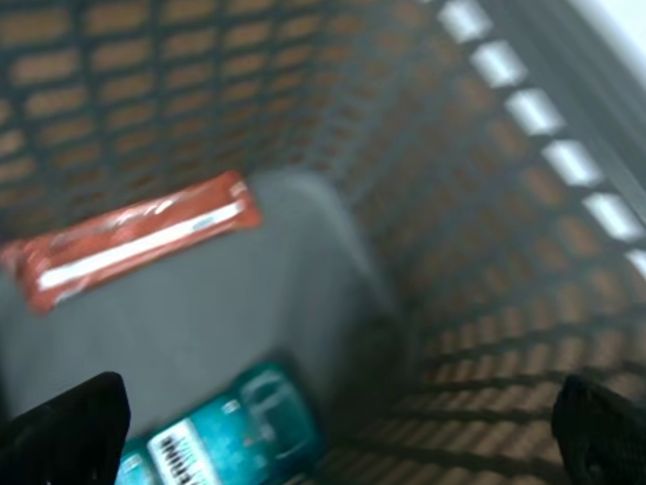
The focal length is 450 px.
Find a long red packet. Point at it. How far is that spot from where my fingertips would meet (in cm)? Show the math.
Where the fingertips would meet: at (334, 401), depth ≈ 9.5 cm
Long red packet: at (61, 263), depth ≈ 31.3 cm
Ahead = object depth - fingertip depth = 31.3 - 9.5 = 21.8 cm
Right of the fingertips ≈ -19.4 cm
Down from the fingertips ≈ -1.9 cm
Straight-line distance = √(ahead² + right² + down²) = √(21.8² + (-19.4)² + (-1.9)²) = 29.2 cm
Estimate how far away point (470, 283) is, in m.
0.32
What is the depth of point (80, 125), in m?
0.25
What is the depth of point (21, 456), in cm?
6.8
